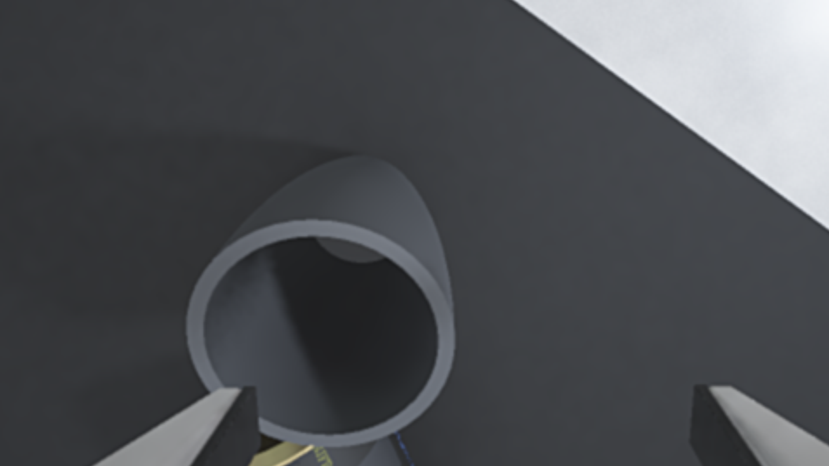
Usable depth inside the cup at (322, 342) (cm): 8.7
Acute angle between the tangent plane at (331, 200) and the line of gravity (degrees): 2
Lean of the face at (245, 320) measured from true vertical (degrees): 4
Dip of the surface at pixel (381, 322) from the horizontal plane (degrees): 81
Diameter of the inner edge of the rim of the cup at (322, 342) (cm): 6.1
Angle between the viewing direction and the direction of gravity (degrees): 24
